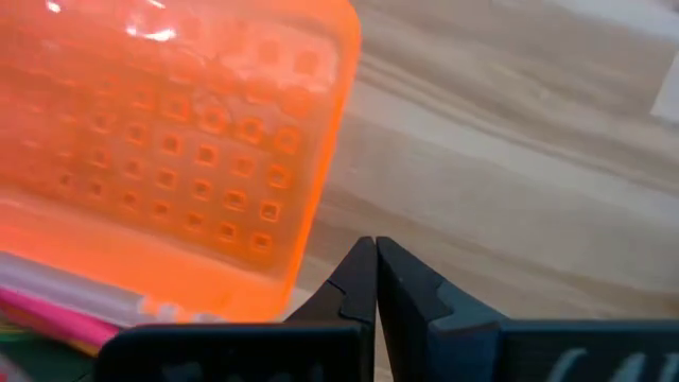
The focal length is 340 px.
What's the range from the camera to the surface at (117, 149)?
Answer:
6.5 inches or so.
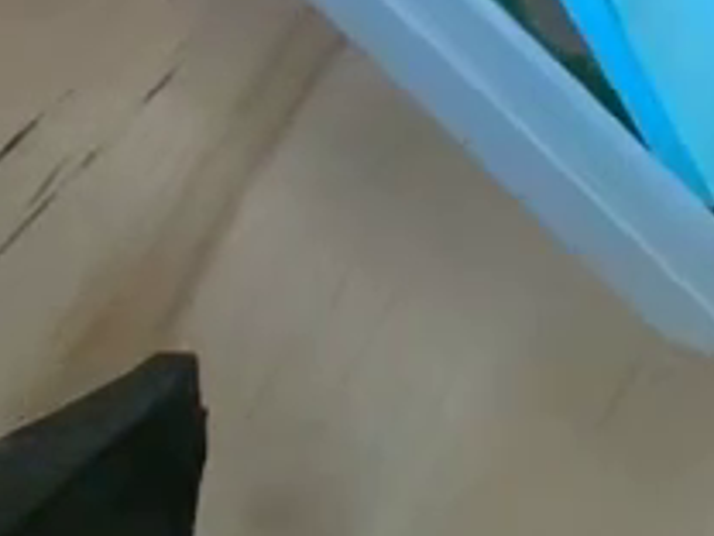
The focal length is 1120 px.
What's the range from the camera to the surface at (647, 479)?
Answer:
5.5 inches or so.
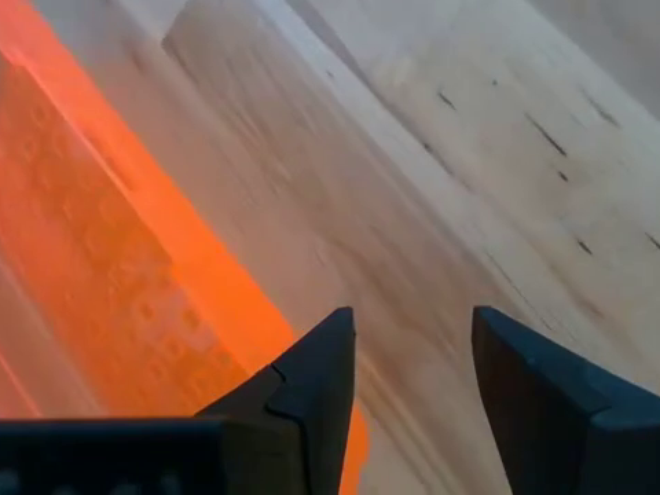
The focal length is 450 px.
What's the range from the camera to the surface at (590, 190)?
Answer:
4.3 inches or so.
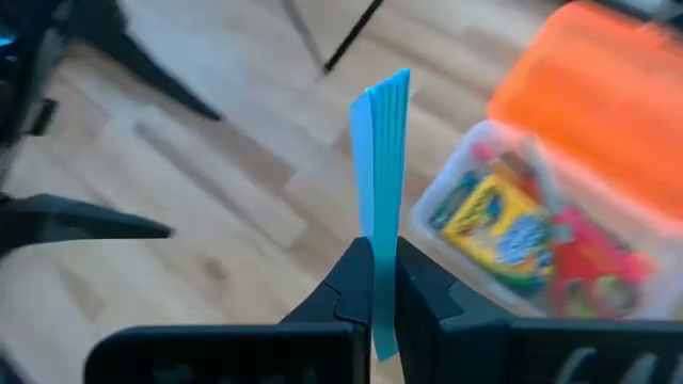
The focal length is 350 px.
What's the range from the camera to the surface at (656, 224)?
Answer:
12.7 inches or so.
